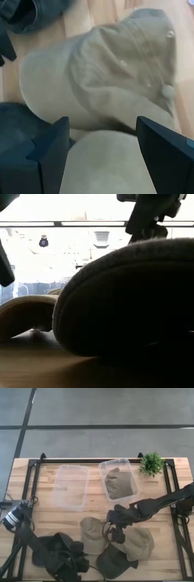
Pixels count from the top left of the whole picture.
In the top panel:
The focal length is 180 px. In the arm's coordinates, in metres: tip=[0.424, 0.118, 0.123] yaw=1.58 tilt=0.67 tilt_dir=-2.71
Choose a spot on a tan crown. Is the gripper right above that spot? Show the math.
Tan crown: at (106, 75)
Spot straight below the gripper: (124, 132)
Offset right in the image ~ -0.016 m
Offset up in the image ~ 0.062 m
Image right, in the arm's axes = (cos(yaw), sin(yaw)) = (cos(1.58), sin(1.58)) = (-0.009, 1.000)
Image up, in the arm's axes = (-sin(yaw), cos(yaw)) = (-1.000, -0.009)
Move = offset right * image right + offset up * image up = -0.016 * (-0.009, 1.000) + 0.062 * (-1.000, -0.009) = (-0.062, -0.017) m
New position = tip + move = (0.424, 0.118) + (-0.062, -0.017) = (0.362, 0.101) m
Length of the move = sqrt((-0.062)**2 + (-0.017)**2) = 0.064 m
Lined up (within 0.02 m)? 0.064 >= 0.02, so no
